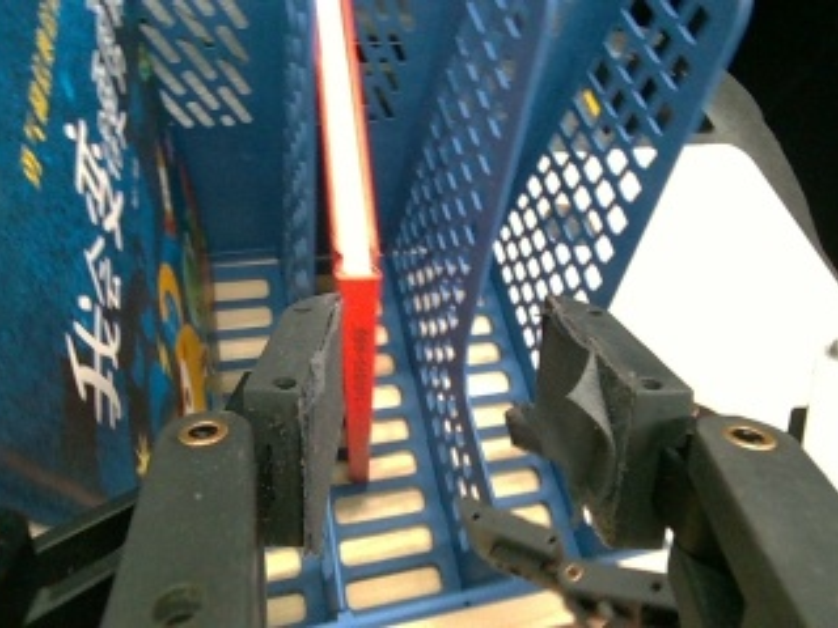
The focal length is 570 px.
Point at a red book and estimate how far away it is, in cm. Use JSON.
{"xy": [352, 208], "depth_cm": 15.3}
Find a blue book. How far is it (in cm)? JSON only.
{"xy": [30, 359], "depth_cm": 10.3}
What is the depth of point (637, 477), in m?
0.077
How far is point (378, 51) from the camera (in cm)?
29.1
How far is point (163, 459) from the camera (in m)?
0.064
